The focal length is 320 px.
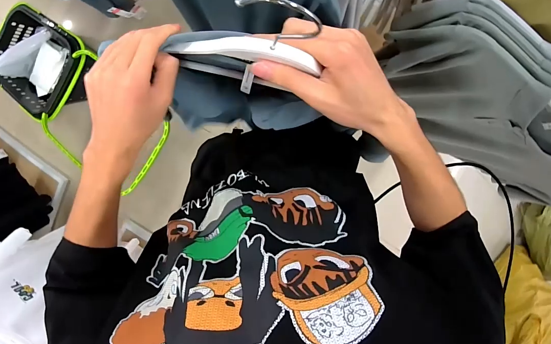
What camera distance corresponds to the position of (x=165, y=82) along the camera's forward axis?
27.9cm

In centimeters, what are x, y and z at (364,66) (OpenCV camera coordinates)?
(7.8, -8.5, 24.6)

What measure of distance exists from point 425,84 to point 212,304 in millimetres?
587

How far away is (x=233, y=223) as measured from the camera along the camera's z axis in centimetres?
33.9

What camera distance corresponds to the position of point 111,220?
337mm

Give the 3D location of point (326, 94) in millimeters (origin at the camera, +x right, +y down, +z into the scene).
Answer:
(46, -66, 266)

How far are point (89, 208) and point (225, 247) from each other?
15.4cm

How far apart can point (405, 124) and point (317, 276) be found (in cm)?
15.9

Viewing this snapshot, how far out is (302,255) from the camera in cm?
28.9

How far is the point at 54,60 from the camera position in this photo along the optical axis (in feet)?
3.310

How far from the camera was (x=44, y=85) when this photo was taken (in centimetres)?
103.3

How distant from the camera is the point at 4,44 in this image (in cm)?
89.7

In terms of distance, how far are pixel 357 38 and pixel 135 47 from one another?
200 millimetres

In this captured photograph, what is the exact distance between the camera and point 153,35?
10.10 inches

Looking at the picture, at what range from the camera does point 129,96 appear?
9.76 inches

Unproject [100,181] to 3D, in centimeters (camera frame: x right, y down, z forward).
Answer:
(-17.8, 1.1, 28.8)
